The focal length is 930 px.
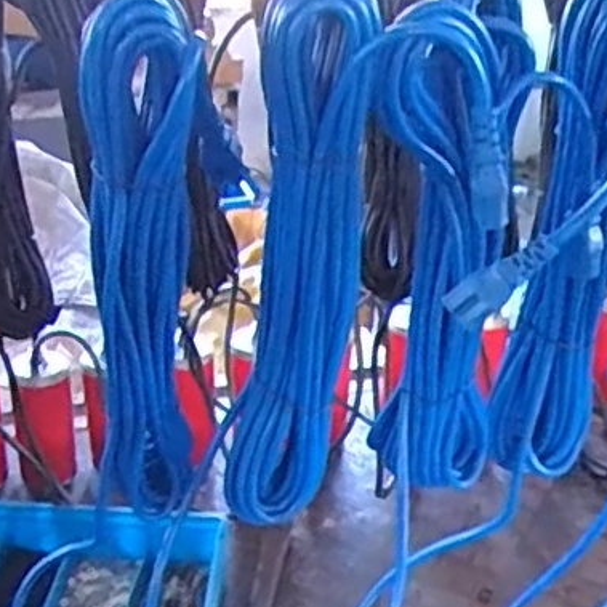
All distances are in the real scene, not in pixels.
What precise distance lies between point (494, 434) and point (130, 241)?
0.319 metres

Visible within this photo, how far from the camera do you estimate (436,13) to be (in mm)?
514

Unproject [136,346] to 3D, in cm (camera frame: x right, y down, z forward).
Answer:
(-10.1, 2.6, 55.6)

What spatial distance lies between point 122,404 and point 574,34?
0.347m

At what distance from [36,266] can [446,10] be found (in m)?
0.520

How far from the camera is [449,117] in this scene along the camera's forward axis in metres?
0.536

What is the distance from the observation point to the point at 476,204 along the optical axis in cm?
56.0

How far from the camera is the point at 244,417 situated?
59.9 centimetres

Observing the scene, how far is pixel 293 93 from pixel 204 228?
1.296 feet

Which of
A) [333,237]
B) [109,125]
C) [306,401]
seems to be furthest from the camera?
[306,401]

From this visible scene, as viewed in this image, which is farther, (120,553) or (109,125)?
(120,553)

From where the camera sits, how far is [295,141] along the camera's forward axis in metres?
0.511

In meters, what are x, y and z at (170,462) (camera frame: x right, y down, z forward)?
(-0.092, 0.110, 0.640)

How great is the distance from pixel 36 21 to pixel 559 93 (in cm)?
48.3

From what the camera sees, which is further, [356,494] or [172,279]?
[356,494]

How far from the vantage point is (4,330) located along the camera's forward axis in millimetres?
880

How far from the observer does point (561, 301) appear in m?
0.637

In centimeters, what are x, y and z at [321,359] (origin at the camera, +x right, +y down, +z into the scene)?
(1.1, 3.5, 57.5)

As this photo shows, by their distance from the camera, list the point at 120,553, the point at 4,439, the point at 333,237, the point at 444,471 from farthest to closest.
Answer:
the point at 4,439 > the point at 120,553 > the point at 444,471 > the point at 333,237

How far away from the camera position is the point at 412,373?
627 mm

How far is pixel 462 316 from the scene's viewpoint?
522mm

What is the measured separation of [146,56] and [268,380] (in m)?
0.212

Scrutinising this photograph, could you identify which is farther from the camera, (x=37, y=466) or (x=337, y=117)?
(x=37, y=466)
